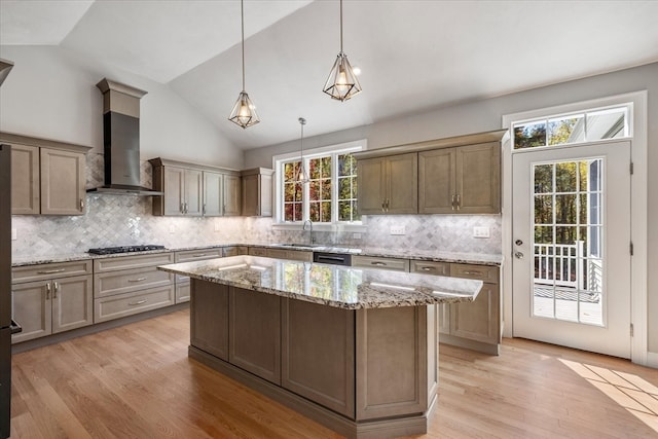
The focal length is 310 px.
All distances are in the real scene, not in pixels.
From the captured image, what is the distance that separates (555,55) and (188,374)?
437cm

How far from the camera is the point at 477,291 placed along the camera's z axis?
1.76 meters

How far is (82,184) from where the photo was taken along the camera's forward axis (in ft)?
12.1

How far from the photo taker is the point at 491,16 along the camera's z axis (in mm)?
2707

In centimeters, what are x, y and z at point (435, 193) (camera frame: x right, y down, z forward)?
(124, -30, 359)

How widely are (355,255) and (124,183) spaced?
3153 mm

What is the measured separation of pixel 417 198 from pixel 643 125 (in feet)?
6.83

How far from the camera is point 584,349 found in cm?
307

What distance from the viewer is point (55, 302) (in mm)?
3293

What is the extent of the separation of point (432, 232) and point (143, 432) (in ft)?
11.1

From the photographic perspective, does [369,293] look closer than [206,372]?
Yes

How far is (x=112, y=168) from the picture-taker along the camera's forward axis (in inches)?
158

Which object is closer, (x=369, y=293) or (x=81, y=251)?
(x=369, y=293)

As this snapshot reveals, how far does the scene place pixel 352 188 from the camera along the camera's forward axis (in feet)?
15.7

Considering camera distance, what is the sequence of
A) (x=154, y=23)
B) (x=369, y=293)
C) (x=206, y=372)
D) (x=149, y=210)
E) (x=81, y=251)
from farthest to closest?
(x=149, y=210) > (x=81, y=251) > (x=154, y=23) > (x=206, y=372) > (x=369, y=293)

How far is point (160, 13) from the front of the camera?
3182 mm

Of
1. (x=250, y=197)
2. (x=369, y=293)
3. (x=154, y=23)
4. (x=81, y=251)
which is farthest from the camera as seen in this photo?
(x=250, y=197)

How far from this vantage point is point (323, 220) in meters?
5.11

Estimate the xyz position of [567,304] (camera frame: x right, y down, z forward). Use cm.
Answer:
(244, 87, 316)

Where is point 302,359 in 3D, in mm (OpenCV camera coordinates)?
(-178, 951, 2102)

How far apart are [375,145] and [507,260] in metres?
2.24

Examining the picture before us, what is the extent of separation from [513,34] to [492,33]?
173 mm

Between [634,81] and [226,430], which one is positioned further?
[634,81]
